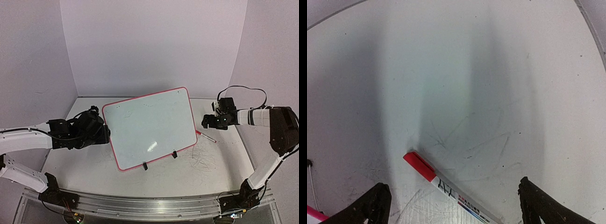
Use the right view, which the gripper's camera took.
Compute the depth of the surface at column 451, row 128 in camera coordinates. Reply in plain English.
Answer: The depth is 18.3 centimetres.
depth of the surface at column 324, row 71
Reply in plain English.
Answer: It's about 24.4 centimetres away.
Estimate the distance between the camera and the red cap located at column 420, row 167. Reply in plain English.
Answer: The red cap located at column 420, row 167 sits about 17.1 centimetres away.
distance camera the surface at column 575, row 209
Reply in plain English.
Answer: Somewhere near 13.7 centimetres.
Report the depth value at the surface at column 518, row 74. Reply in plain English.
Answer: Somewhere near 18.6 centimetres.
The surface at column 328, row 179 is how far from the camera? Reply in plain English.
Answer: Close to 19.2 centimetres.
